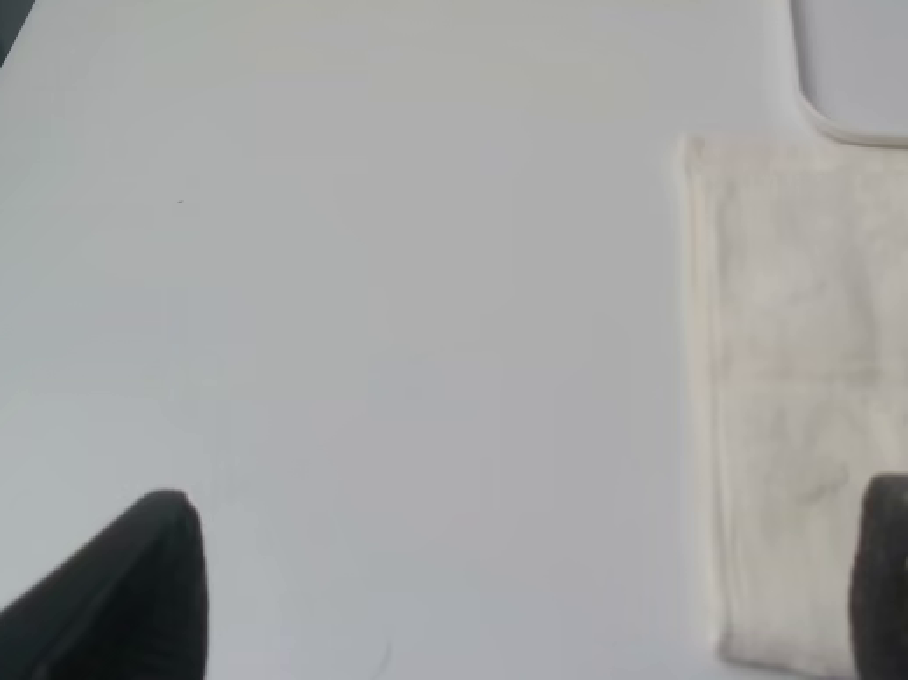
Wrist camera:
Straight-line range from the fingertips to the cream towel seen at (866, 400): 334 mm.
